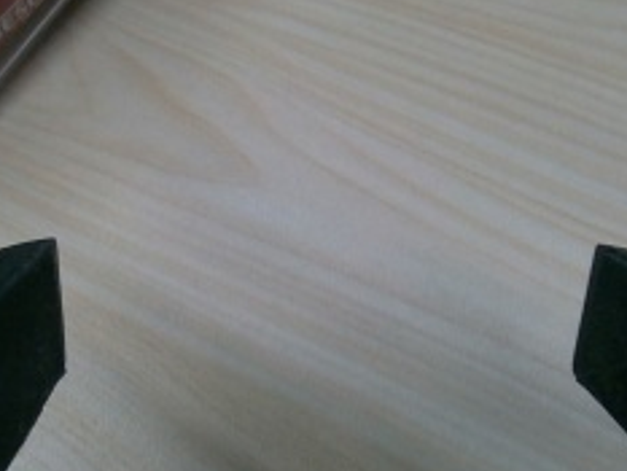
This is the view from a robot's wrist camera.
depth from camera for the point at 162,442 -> roughly 12.9 centimeters
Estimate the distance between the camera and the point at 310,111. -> roughly 17.3 centimeters
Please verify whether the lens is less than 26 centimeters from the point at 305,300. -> yep
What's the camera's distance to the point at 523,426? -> roughly 13.7 centimeters
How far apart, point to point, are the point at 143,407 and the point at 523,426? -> roughly 8.6 centimeters
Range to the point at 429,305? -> roughly 14.8 centimeters
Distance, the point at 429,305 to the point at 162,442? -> roughly 7.1 centimeters
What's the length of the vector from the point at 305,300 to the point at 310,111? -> roughly 5.9 centimeters
